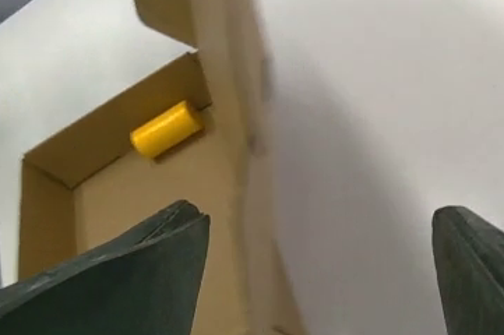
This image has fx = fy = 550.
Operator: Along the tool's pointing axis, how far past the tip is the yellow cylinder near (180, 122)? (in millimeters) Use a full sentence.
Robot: Along the gripper's pointing direction, the yellow cylinder near (180, 122) lies ahead of the fingertips by 248 mm.
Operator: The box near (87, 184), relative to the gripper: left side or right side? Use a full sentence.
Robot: With the gripper as reference, the box near (87, 184) sits to the left.
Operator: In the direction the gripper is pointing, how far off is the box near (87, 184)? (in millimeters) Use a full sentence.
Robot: Counting only the direction the gripper points, the box near (87, 184) is ahead of the jaw tips by 226 mm.
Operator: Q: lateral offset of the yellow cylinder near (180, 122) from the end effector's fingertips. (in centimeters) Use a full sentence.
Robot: The left-right offset of the yellow cylinder near (180, 122) with respect to the end effector is 13 cm left.
